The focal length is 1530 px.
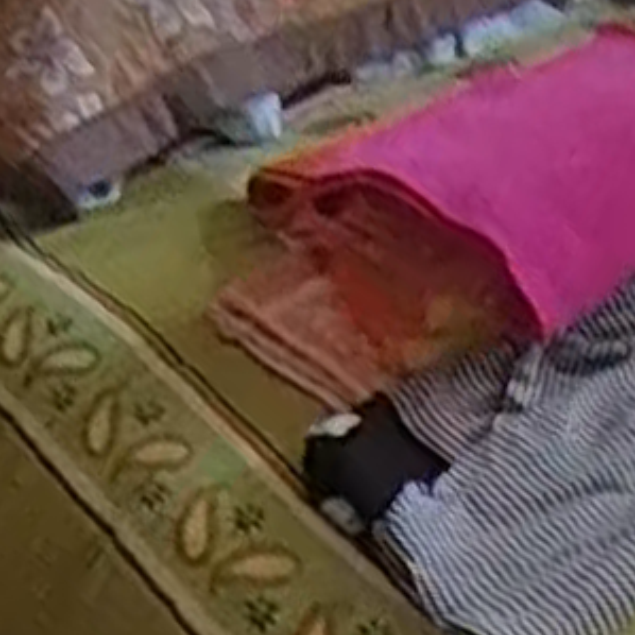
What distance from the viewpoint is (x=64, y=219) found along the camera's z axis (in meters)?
0.912

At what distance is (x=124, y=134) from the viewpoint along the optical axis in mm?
948

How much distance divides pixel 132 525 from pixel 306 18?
0.427 m

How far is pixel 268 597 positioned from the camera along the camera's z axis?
27.42 inches

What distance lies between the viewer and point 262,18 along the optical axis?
3.315ft

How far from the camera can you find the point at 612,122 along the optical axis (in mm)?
826

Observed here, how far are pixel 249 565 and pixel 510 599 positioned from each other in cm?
13.0

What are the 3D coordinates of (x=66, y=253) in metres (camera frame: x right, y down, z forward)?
(-0.144, -0.036, 0.886)

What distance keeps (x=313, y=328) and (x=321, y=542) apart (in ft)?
0.527

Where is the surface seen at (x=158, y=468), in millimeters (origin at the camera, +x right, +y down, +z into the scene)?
(-80, 76, 762)

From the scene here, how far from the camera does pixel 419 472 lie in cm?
71.3

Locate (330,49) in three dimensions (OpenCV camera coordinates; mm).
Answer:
(9, -183, 1066)

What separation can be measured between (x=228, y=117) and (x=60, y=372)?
0.243 m

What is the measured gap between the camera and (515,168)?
31.06 inches

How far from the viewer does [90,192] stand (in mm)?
929

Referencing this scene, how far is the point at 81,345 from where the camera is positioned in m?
0.831

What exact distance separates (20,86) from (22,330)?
0.174m

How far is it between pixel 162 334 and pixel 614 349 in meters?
0.241
